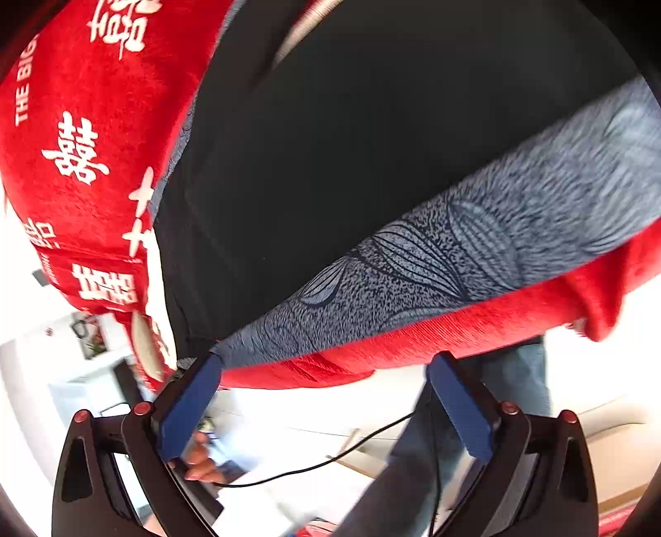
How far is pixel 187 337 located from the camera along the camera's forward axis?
0.34 meters

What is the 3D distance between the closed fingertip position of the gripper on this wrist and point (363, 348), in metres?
0.06

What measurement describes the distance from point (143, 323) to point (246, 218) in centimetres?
126.5

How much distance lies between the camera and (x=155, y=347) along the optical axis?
1040 mm

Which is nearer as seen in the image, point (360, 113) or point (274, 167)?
point (360, 113)

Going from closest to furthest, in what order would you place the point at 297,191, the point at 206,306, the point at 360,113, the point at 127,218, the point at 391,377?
the point at 360,113 < the point at 297,191 < the point at 206,306 < the point at 127,218 < the point at 391,377

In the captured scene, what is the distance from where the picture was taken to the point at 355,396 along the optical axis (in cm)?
106.7

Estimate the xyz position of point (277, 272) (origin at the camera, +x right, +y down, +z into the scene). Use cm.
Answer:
(-3.3, -0.6, 17.7)

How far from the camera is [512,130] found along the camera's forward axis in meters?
0.06

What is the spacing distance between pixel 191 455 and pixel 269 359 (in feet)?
0.51

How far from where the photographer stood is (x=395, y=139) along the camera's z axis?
0.305ft

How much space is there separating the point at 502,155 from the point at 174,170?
407 millimetres

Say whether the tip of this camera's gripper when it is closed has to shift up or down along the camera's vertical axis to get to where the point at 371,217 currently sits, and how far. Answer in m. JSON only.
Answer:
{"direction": "up", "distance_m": 0.066}

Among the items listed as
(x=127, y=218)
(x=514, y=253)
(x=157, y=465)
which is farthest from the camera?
(x=127, y=218)

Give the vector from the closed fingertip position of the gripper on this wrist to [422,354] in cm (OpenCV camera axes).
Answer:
(6.5, 1.3, 2.8)

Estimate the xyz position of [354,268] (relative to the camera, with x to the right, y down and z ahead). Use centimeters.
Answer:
(1.5, -0.6, 12.6)

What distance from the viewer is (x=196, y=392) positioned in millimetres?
87

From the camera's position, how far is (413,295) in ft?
0.35

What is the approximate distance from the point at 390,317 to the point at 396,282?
2.1 cm

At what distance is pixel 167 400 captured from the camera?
0.07 meters

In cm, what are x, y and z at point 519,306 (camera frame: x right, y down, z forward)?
(9.5, 1.2, 9.7)

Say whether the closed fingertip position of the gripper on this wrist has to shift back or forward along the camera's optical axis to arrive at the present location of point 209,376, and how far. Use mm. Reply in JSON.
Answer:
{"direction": "back", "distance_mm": 28}

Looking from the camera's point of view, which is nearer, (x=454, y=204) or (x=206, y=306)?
(x=454, y=204)

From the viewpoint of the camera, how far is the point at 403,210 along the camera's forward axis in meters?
0.10

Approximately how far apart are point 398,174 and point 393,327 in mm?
74

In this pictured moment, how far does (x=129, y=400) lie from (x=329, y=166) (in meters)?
0.29
